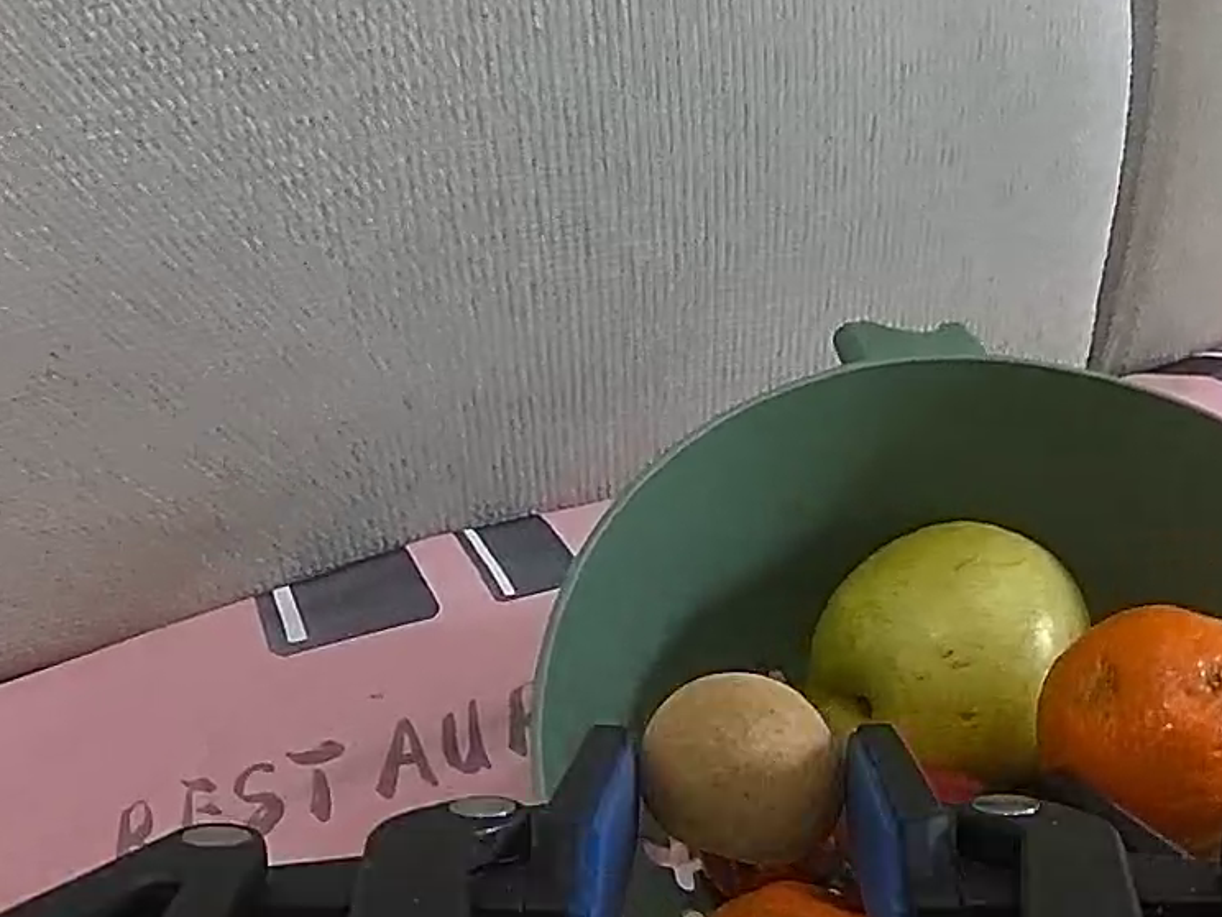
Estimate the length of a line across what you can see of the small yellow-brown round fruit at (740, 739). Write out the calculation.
Actual size ~ 2.3 cm
Opposite edges: (740, 672), (740, 860)
Apparent size = 860 - 672 = 188 px
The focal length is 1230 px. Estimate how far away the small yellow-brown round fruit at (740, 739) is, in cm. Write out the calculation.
Depth = focal length * actual size / apparent size = 1230 * 2.3 / 188 = 15.0 cm
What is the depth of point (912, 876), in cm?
10.3
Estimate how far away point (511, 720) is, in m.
0.278
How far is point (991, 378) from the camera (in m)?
0.272
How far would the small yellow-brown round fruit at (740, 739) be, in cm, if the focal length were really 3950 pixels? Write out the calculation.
Depth = focal length * actual size / apparent size = 3950 * 2.3 / 188 = 48.3 cm
